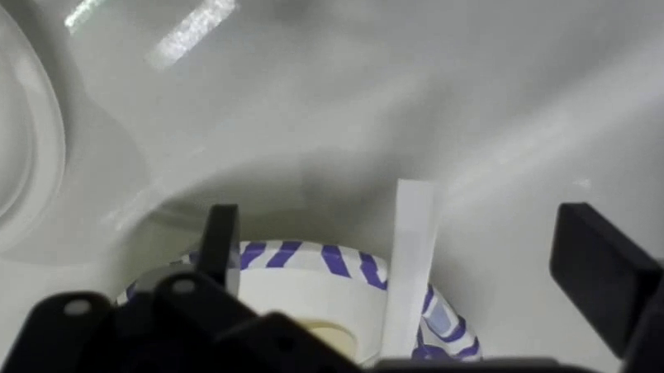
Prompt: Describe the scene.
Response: A wrist or gripper camera looks down at a shiny, pale grey surface, with dark gripper parts along the bottom and right edges. At the bottom is a white, round-rimmed dish with purple stripes, with a pale strip standing out across its rim and something yellowish inside. Part of another white, round item shows at the left edge.

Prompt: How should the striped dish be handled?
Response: Grip it gently by the rim and keep it level so that nothing inside spills.

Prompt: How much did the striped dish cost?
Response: I can't tell from the photo.

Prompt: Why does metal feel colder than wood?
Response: Metal conducts heat away from your skin faster than wood does, even at the same temperature.

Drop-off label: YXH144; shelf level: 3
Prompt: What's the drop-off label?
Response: The drop-off label is YXH144.

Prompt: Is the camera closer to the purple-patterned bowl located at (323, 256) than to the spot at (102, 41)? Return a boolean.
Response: false

